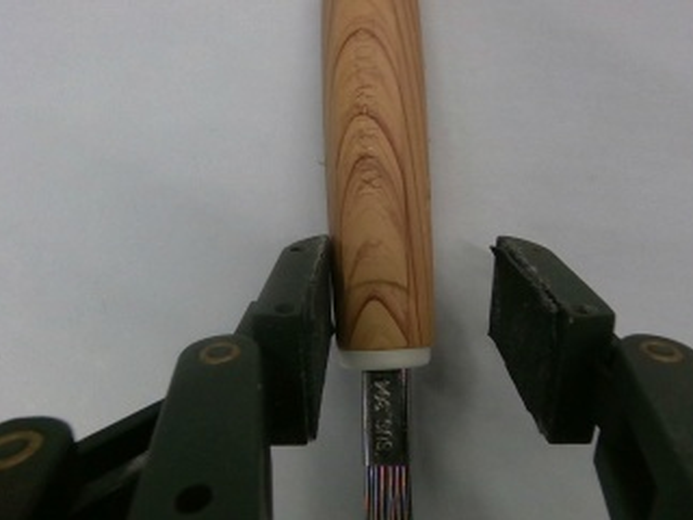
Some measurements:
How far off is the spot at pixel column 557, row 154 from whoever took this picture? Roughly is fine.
11 centimeters
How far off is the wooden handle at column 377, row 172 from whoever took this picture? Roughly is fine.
9 centimeters
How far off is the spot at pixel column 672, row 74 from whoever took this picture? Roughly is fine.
11 centimeters
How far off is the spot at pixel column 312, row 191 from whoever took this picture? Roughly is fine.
12 centimeters
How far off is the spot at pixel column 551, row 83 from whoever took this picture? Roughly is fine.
11 centimeters
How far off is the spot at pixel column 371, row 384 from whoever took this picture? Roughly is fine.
9 centimeters
